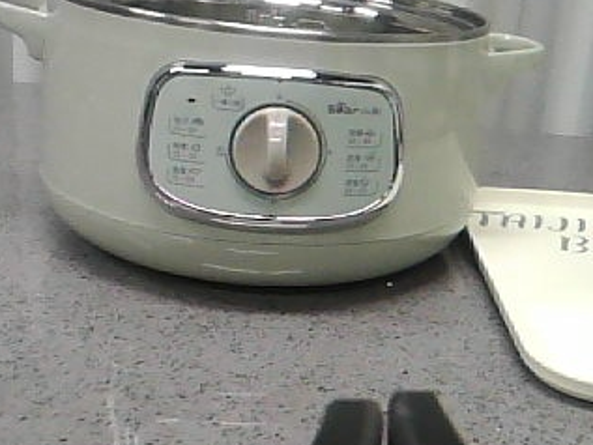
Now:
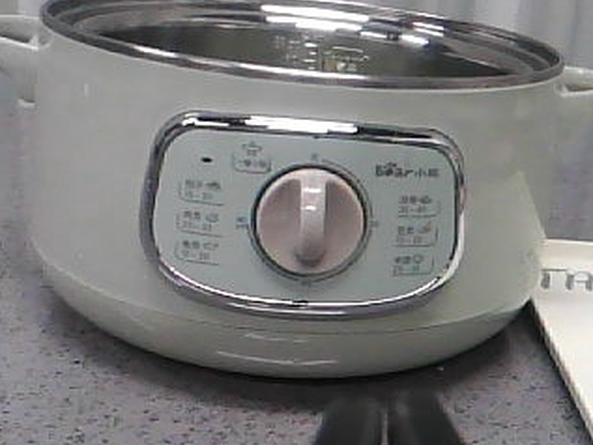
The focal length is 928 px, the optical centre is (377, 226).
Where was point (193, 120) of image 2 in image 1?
[180, 68]
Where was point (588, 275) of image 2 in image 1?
[521, 216]
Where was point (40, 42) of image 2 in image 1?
[48, 9]
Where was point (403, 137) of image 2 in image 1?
[351, 82]
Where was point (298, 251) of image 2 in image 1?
[266, 174]
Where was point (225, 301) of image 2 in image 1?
[208, 217]
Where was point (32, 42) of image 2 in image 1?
[42, 9]
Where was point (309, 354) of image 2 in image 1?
[277, 262]
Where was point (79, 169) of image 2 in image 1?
[85, 112]
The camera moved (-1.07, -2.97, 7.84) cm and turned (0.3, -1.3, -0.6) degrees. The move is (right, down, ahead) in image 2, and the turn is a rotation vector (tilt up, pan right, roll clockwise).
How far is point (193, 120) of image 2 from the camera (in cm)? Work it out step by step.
Match in image 1: (180, 68)
Lens distortion: small
Corrected for the turn = (180, 68) rotated by (-0.3, 1.3, 0.6) degrees = (204, 72)
Disparity in y = 72 - 120 = -48 px
Pixels from centre = 72 - 226 = -154 px
Depth = (focal length × move down - pixels from centre × move ahead) / disparity = (928 × (-2.97) - (-154) × 7.84) / (-48) = (-2756.16 - (-1207.36)) / (-48) = -1548.8 / (-48) = 32.3 cm
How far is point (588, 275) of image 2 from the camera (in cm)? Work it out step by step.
Match in image 1: (521, 216)
Lens distortion: small
Corrected for the turn = (521, 216) rotated by (-0.3, 1.3, 0.6) degrees = (543, 222)
Disparity in y = 222 - 275 = -53 px
Pixels from centre = 222 - 226 = -4 px
Depth = (focal length × move down - pixels from centre × move ahead) / disparity = (928 × (-2.97) - (-4) × 7.84) / (-53) = (-2756.16 - (-31.36)) / (-53) = -2724.8 / (-53) = 51.4 cm
